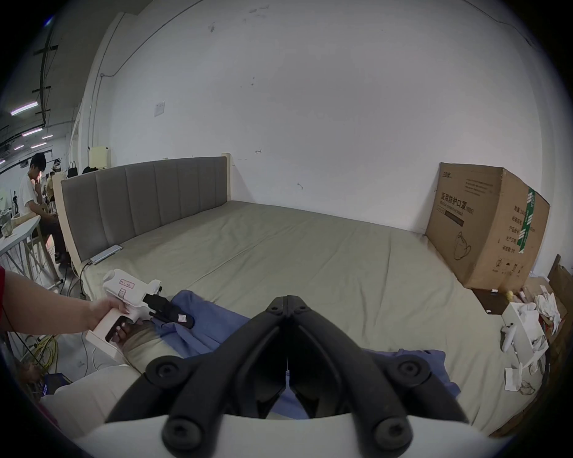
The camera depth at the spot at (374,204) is 1032 mm.
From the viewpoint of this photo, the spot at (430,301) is 395 mm away.
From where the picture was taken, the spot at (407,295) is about 437 mm away.
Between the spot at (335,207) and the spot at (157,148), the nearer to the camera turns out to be the spot at (335,207).
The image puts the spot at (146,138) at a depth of 1560 mm.
